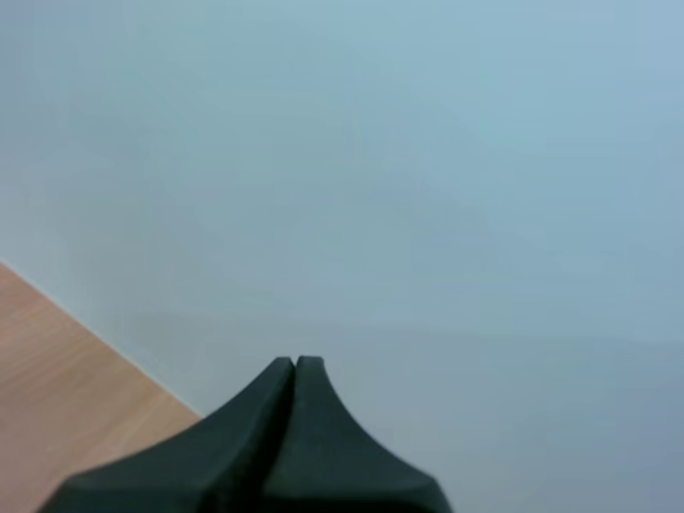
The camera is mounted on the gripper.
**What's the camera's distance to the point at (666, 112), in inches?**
8.2 inches, roughly.

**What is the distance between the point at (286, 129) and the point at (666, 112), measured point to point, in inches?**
About 8.6 inches.

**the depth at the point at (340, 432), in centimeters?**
About 7.4 centimeters from the camera.

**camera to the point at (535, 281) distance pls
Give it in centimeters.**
I'd say 26.8 centimeters.

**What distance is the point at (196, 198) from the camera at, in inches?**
I'd estimate 13.6 inches.

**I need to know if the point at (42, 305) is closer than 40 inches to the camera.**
Yep

